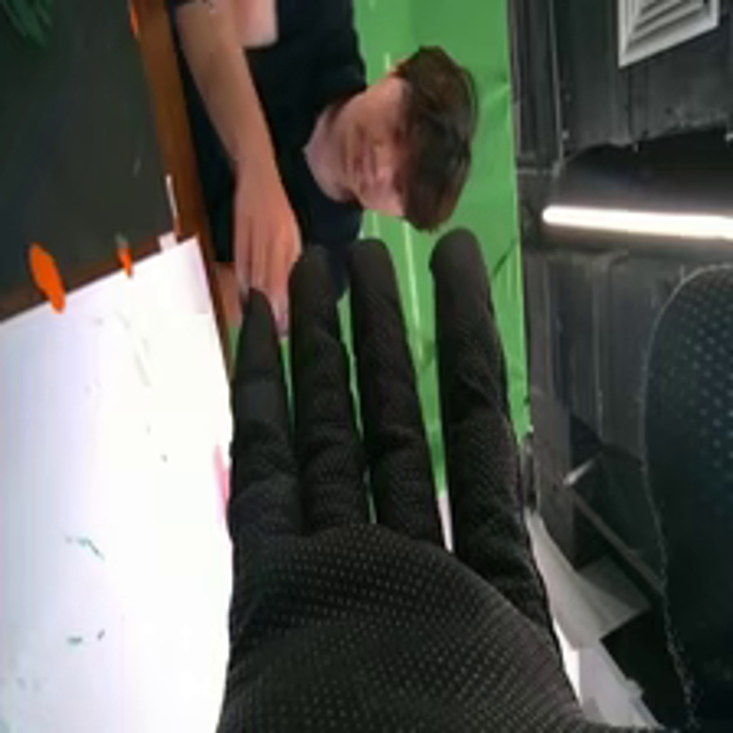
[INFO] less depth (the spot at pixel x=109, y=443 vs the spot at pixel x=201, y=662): The spot at pixel x=109, y=443.
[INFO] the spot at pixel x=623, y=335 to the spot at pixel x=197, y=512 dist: 212.4 centimeters.
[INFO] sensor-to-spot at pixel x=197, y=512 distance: 33.1 centimeters.
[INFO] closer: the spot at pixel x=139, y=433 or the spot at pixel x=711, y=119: The spot at pixel x=139, y=433.
